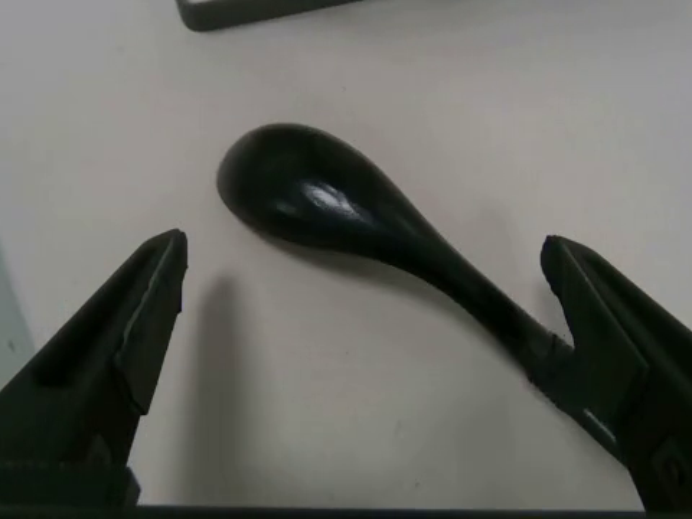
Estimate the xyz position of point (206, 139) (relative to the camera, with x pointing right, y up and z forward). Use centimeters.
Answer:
(-4.1, 3.5, 13.7)

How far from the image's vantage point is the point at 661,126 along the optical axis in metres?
0.166

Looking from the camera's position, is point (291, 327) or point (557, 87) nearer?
point (291, 327)

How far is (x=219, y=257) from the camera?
125mm

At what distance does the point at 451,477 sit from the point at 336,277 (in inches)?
2.22

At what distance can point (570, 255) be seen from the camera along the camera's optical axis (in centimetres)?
11.0

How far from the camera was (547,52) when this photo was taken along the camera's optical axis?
0.172 meters

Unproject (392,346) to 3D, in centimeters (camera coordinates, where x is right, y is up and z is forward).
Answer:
(1.2, -2.2, 12.2)

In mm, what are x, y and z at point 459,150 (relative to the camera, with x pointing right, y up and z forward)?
(36, 34, 149)

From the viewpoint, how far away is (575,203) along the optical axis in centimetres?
14.8

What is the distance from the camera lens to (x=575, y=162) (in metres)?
0.154

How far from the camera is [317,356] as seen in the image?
0.118m

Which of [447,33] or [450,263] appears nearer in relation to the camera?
[450,263]

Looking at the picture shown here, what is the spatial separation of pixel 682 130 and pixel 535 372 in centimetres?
11.2

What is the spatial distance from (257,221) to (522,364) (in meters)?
0.078

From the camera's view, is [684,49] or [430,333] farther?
[684,49]

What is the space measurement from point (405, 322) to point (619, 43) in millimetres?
143

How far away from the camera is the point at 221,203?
130 mm

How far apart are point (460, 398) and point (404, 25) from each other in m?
0.127

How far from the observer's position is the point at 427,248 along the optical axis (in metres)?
0.115

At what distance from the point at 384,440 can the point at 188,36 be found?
0.136 meters
